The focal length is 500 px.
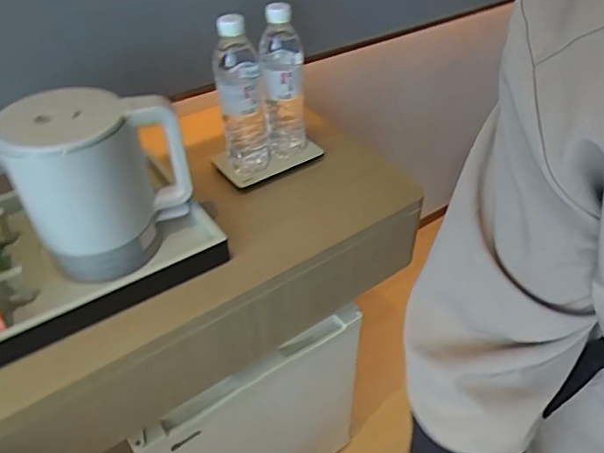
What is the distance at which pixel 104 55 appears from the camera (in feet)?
2.64

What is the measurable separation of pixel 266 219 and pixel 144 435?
0.33 meters

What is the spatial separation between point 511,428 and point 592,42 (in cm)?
28.3

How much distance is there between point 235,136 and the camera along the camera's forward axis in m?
0.75

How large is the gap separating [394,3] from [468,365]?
75.1cm

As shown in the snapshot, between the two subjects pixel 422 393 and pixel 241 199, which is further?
pixel 241 199

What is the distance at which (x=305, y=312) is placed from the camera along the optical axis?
0.72m

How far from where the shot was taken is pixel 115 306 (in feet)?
1.88

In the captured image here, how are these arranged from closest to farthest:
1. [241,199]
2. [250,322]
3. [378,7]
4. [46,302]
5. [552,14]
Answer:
[552,14], [46,302], [250,322], [241,199], [378,7]

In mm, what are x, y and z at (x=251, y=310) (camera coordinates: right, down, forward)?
(-63, 106, 634)

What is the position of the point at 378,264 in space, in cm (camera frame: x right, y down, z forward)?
(12.0, 6.0, 77.2)

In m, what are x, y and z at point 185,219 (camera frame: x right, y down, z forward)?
(-0.153, -0.009, 0.669)

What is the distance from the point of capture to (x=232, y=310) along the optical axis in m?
0.61

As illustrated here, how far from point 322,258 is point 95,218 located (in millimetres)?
279

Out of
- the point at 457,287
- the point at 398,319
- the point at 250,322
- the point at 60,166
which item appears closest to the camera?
the point at 457,287

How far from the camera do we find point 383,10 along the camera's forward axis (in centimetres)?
89.1

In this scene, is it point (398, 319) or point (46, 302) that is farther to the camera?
point (398, 319)

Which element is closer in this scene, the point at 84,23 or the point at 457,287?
the point at 457,287

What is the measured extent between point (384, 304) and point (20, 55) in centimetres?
95.8

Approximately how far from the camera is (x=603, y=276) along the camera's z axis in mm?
260

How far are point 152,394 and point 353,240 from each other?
321 millimetres

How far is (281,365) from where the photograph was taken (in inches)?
30.07

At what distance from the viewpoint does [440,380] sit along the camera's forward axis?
36.3 centimetres
